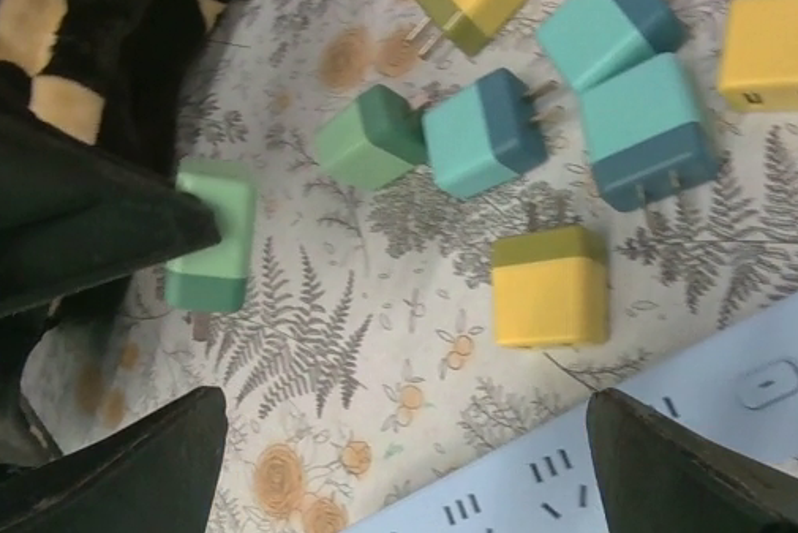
Prompt: Operator check: the teal plug near (613, 26) left or right of TCP?
Response: right

Prompt: How far ahead along the tool axis is the teal plug near (613, 26) from the TCP?
Response: 172 mm

